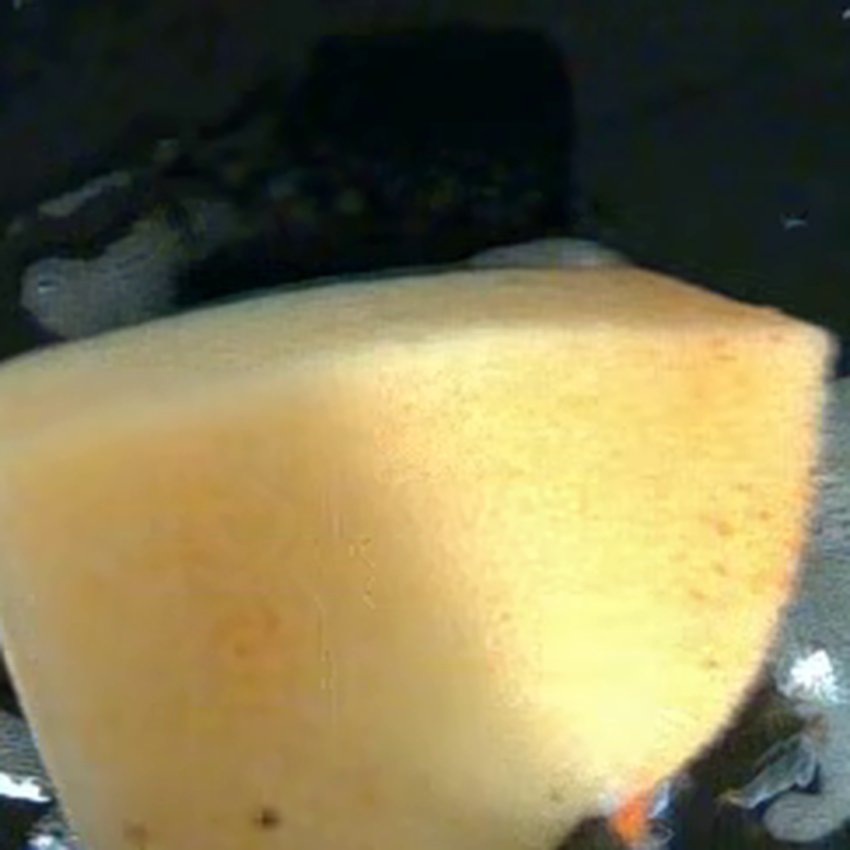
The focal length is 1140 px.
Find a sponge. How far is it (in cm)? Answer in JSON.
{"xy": [386, 522], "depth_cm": 7.6}
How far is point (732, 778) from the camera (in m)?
0.105
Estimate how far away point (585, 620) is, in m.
0.081
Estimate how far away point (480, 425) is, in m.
0.077
